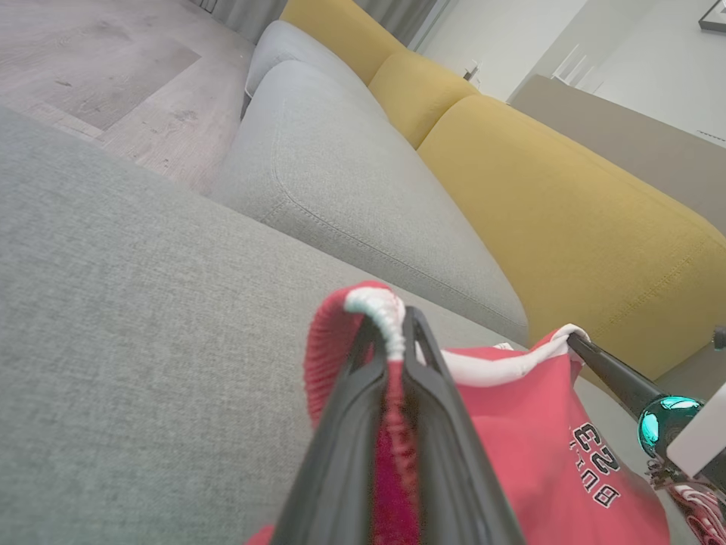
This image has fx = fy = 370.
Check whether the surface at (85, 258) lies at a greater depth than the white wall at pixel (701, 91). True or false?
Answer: False
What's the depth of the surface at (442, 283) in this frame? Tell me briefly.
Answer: I'd estimate 0.545 metres.
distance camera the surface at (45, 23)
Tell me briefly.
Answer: That's 1.159 metres.
